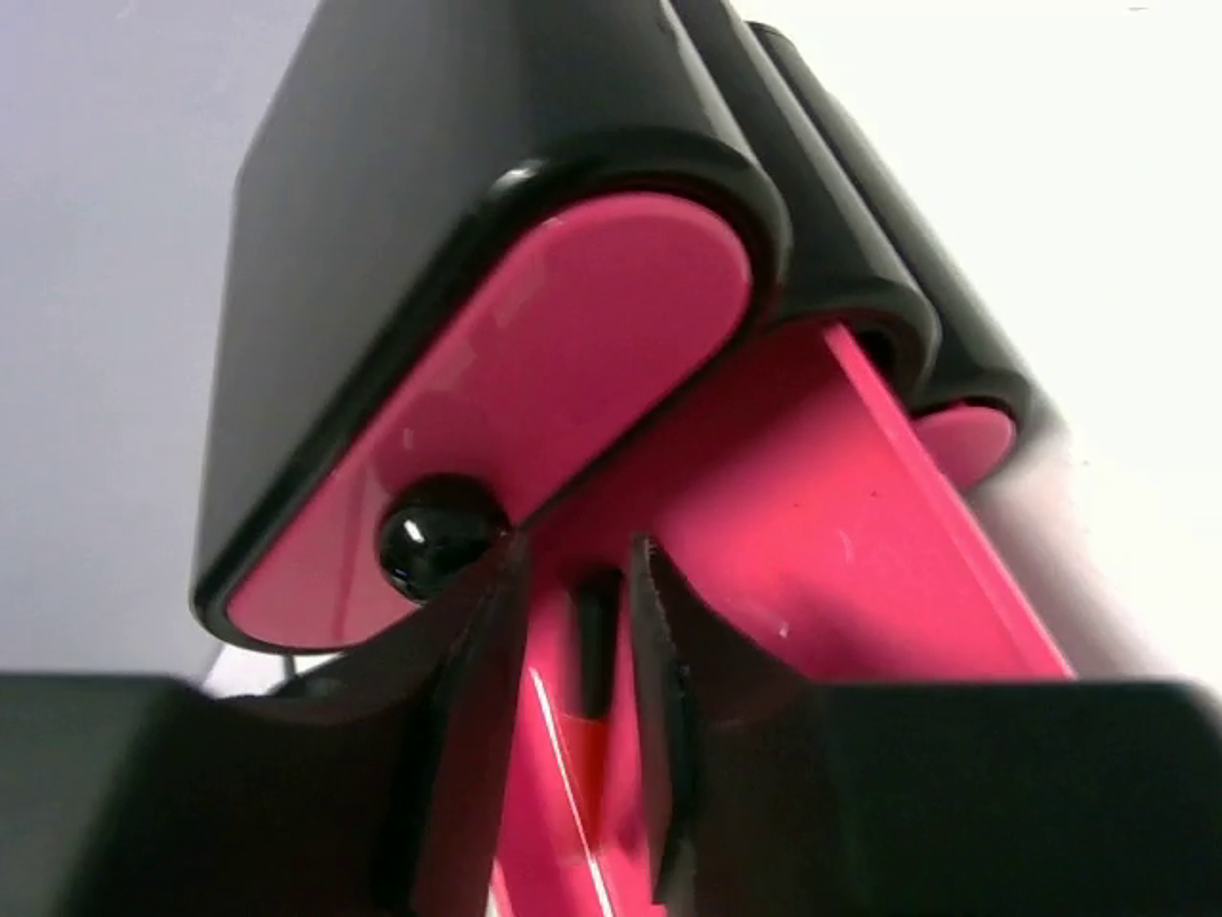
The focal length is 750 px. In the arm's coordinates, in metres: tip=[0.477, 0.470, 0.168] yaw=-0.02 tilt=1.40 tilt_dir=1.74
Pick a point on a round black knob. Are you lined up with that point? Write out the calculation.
Round black knob: at (447, 520)
Spot straight below the gripper: (786, 612)
Error right in the picture ≈ -0.026 m
Error up in the picture ≈ 0.010 m
Picture right, in the arm's axes = (cos(yaw), sin(yaw)) = (cos(-0.02), sin(-0.02)) = (1.000, -0.020)
Picture up, in the arm's axes = (-sin(yaw), cos(yaw)) = (0.020, 1.000)
Move = error right * picture right + error up * picture up = -0.026 * (1.000, -0.020) + 0.010 * (0.020, 1.000) = (-0.026, 0.011) m
New position = tip + move = (0.477, 0.470) + (-0.026, 0.011) = (0.451, 0.481) m
Distance to move = sqrt((-0.026)^2 + 0.011^2) = 0.028 m
Lined up (within 0.02 m)? 0.028 >= 0.02, so no
